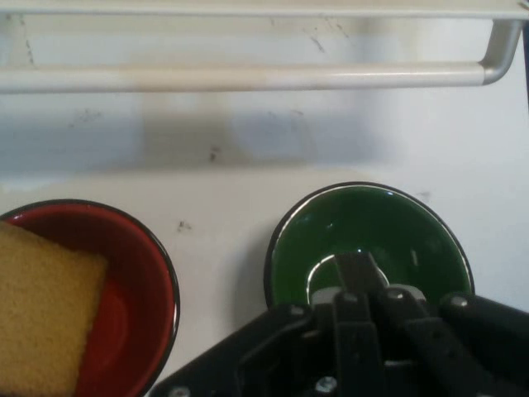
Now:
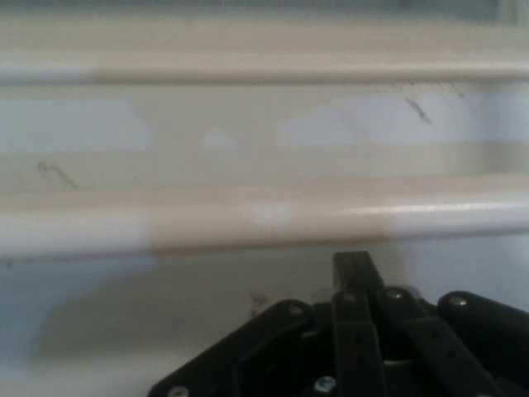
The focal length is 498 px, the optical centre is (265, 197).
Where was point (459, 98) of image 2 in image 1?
[344, 37]
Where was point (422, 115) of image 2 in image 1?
[320, 48]
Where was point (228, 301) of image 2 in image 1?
[197, 150]
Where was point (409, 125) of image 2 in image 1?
[311, 54]
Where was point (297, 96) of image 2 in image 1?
[241, 34]
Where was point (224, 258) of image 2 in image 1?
[195, 128]
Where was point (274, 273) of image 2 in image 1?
[223, 136]
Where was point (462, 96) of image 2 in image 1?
[347, 36]
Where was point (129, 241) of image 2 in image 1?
[150, 85]
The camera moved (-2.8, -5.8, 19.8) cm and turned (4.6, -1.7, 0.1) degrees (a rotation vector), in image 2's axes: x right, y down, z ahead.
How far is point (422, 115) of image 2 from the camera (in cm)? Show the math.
Same point in image 1: (320, 48)
Lens distortion: small
With the camera's turn undone = (320, 48) rotated by (-4.6, 1.7, -0.1) degrees = (334, 90)
Parallax in x = 334 - 422 = -88 px
Pixels from centre = 334 - 265 = 69 px
Depth = (focal length * move right - pixels from centre * move ahead) / parallax = (498 * (-2.8) - 69 * 19.8) / (-88) = (-1394.4 - 1366.2) / (-88) = -2760.6 / (-88) = 31.4 cm
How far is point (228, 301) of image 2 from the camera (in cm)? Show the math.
Same point in image 1: (197, 150)
Lens distortion: small
With the camera's turn undone = (197, 150) rotated by (-4.6, 1.7, -0.1) degrees = (212, 190)
Parallax in y = 190 - 301 = -111 px
Pixels from centre = 190 - 197 = -7 px
Depth = (focal length * move down - pixels from centre * move ahead) / parallax = (498 * (-5.8) - (-7) * 19.8) / (-111) = (-2888.4 - (-138.6)) / (-111) = -2749.8 / (-111) = 24.8 cm
